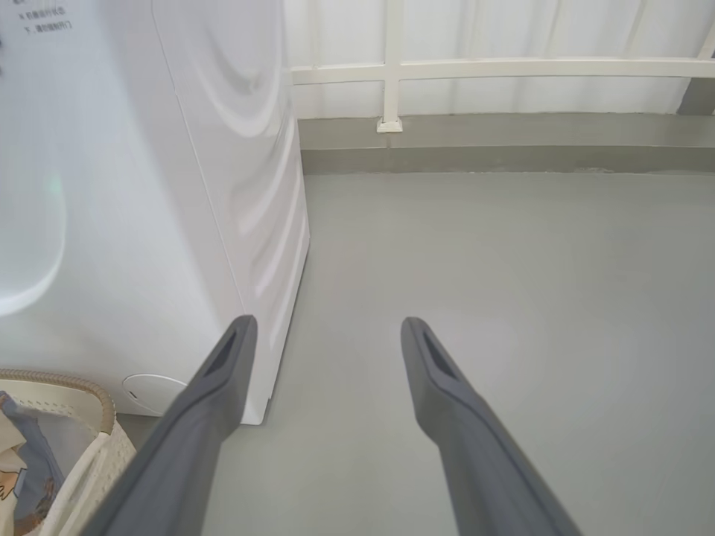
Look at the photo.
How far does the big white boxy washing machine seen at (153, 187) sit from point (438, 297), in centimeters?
54.5cm
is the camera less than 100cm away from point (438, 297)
Yes
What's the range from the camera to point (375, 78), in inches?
42.9in
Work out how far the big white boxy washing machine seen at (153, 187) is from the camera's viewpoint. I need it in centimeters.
24.0cm
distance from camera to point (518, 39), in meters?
1.057m
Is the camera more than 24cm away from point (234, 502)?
Yes
